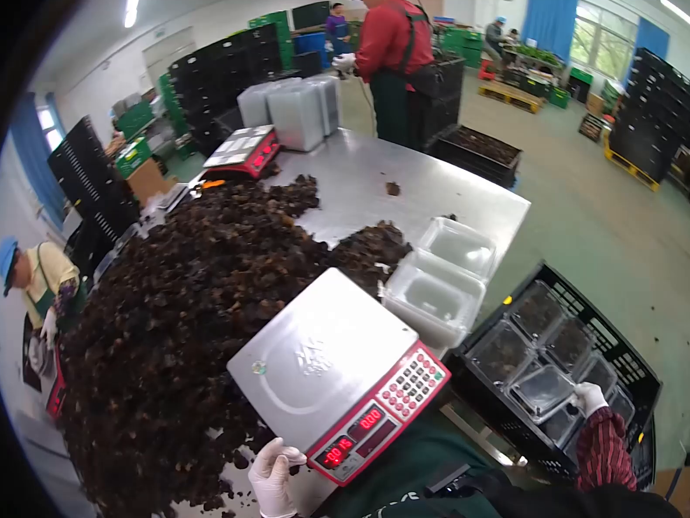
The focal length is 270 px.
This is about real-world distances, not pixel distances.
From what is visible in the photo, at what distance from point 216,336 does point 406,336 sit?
0.417 m

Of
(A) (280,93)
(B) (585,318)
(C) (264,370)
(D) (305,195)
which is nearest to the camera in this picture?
(C) (264,370)

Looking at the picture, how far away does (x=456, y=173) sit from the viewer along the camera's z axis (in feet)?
2.819

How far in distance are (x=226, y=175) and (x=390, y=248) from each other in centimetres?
77.0

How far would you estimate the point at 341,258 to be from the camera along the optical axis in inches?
24.42

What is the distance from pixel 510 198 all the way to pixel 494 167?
3.288 feet

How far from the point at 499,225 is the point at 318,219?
533mm

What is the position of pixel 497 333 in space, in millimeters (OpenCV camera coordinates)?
(371, 185, 566)

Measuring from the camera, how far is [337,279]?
0.516 m

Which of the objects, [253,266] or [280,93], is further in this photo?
[280,93]

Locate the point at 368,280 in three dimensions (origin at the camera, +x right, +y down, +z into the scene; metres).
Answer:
(0.053, 0.049, 0.612)

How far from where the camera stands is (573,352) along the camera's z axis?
1.582ft

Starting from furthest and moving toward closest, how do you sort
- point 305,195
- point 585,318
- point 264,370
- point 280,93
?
point 280,93 → point 305,195 → point 585,318 → point 264,370

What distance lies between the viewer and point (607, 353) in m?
0.465

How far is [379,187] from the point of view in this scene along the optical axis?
0.831 m

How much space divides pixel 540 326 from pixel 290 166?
1021mm

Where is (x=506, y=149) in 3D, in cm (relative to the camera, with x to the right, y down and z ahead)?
(113.9, -83.1, 158.9)

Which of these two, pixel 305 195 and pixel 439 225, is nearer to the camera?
pixel 439 225

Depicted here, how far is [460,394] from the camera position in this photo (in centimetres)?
63.6

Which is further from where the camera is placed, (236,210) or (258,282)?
(236,210)

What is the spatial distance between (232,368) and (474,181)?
0.890 metres

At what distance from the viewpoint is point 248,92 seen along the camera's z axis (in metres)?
1.077

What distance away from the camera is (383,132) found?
4.441 feet
